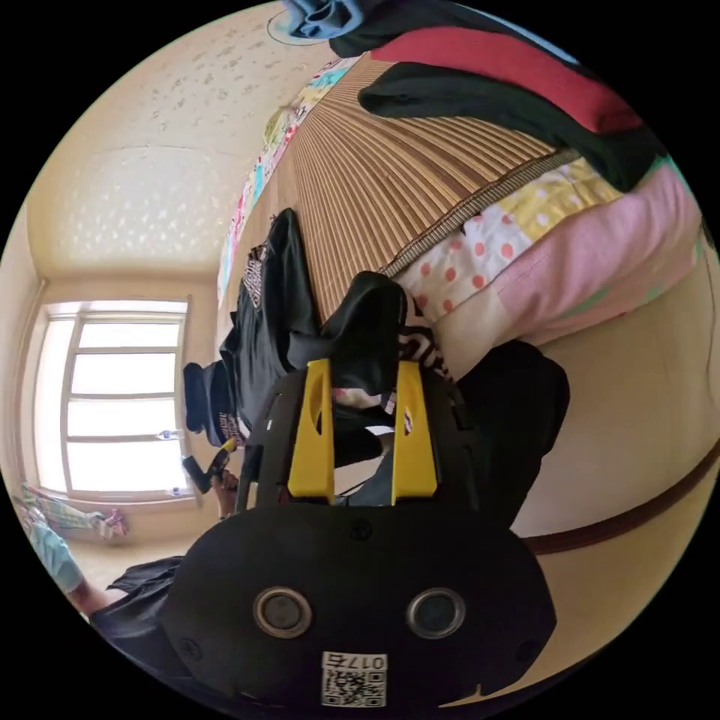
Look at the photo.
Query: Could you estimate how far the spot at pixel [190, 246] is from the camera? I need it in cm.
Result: 180.5
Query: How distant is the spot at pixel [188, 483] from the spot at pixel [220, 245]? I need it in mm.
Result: 2815
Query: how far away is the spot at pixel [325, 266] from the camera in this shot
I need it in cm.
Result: 37.0
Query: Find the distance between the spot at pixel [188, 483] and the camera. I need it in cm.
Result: 169.8
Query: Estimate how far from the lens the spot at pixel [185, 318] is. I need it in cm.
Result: 209.8
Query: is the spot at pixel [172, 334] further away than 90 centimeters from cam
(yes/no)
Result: Yes.
